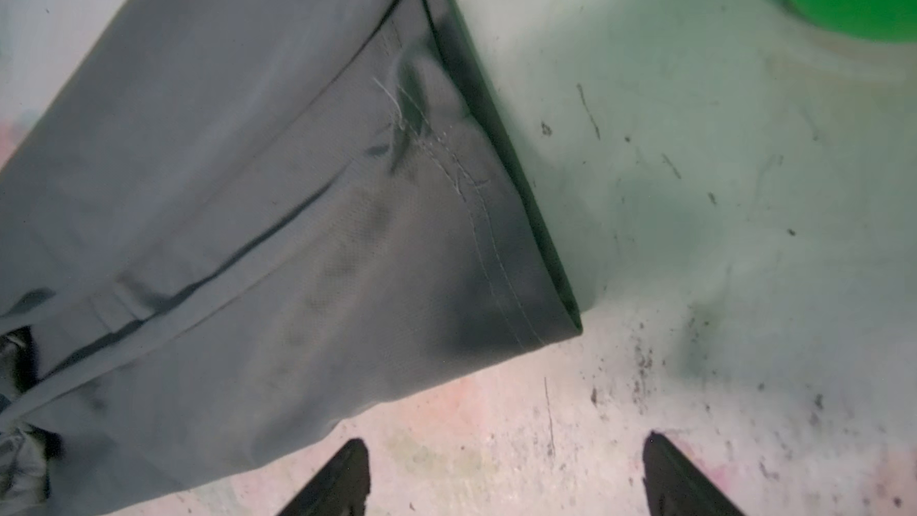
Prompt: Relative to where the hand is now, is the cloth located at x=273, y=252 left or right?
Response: The cloth located at x=273, y=252? left.

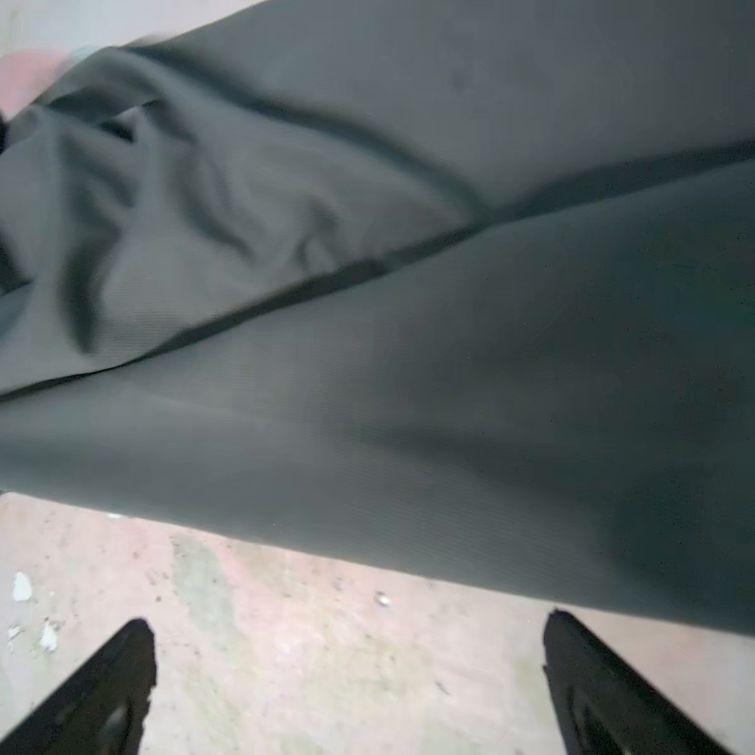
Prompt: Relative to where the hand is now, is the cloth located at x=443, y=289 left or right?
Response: The cloth located at x=443, y=289? right.

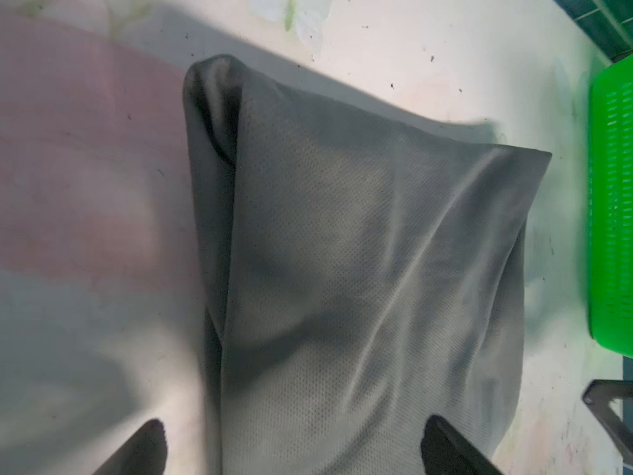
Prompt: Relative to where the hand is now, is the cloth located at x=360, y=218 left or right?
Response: The cloth located at x=360, y=218? right.

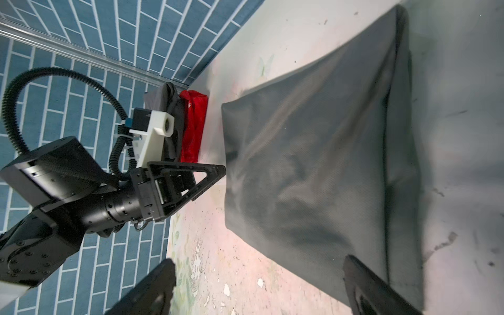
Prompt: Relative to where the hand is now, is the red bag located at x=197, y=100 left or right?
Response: The red bag located at x=197, y=100? left.

